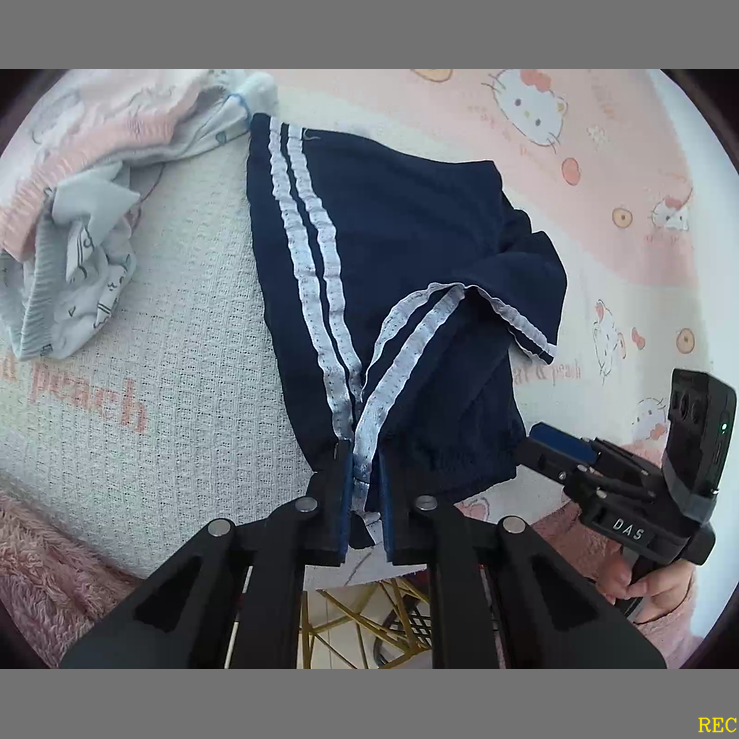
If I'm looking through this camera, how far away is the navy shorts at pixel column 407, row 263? Approximately 17 cm.
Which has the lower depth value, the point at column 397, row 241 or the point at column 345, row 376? The point at column 345, row 376 is the nearer one.
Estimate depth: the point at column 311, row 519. Its depth is about 7 cm.
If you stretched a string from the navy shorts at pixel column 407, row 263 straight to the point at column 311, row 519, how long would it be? ~15 cm
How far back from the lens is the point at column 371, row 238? I'd estimate 16 cm.
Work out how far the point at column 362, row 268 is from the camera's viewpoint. Roughly 16 cm.
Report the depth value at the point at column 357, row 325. Roughly 15 cm from the viewpoint.
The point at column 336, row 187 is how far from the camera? Somewhere near 15 cm.
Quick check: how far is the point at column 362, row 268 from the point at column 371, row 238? Approximately 2 cm.
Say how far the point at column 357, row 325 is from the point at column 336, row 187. It's about 10 cm.
